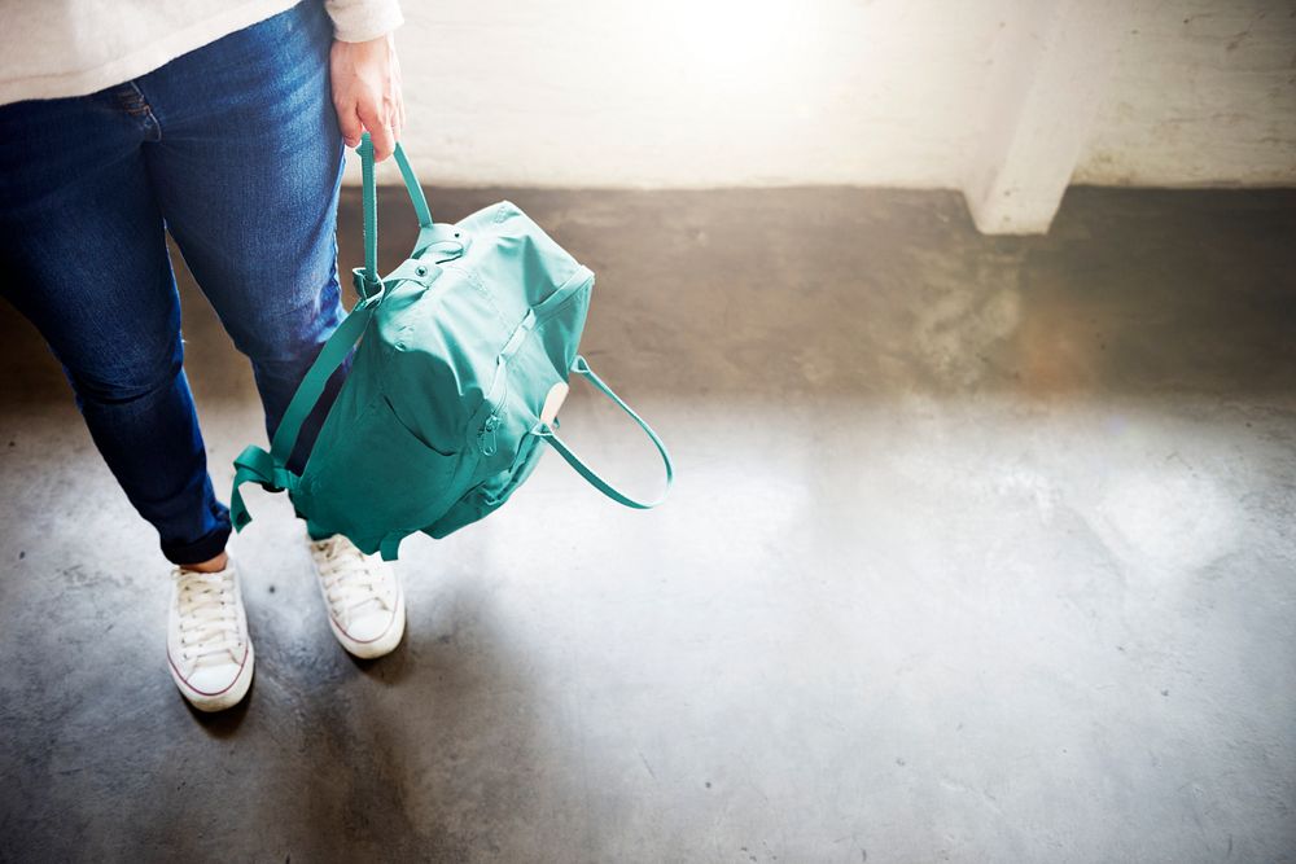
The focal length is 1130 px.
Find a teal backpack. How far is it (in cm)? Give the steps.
Location: (437, 384)
Edge pixels: (320, 535), (550, 240)
Apparent size = √((550 - 320)² + (535 - 240)²) = 374 px
True size ≈ 38.7 cm
Depth = focal length · true size / apparent size = 1130 · 38.7 / 374 = 116.9 cm
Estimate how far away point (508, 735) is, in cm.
136.1
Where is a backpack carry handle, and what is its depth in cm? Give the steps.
Location: (372, 215)
Edge pixels: (367, 132), (376, 293)
Apparent size = √((376 - 367)² + (293 - 132)²) = 161 px
True size ≈ 16.1 cm
Depth = focal length · true size / apparent size = 1130 · 16.1 / 161 = 113.0 cm
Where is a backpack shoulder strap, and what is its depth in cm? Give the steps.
Location: (294, 416)
Edge pixels: (232, 522), (375, 294)
Apparent size = √((375 - 232)² + (522 - 294)²) = 269 px
True size ≈ 27.5 cm
Depth = focal length · true size / apparent size = 1130 · 27.5 / 269 = 115.5 cm
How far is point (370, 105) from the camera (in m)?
1.060
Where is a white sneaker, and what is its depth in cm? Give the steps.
Location: (209, 637)
Edge pixels: (201, 573), (217, 710)
Apparent size = √((217 - 201)² + (710 - 573)²) = 138 px
True size ≈ 16.8 cm
Depth = focal length · true size / apparent size = 1130 · 16.8 / 138 = 137.6 cm
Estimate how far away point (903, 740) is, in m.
1.369
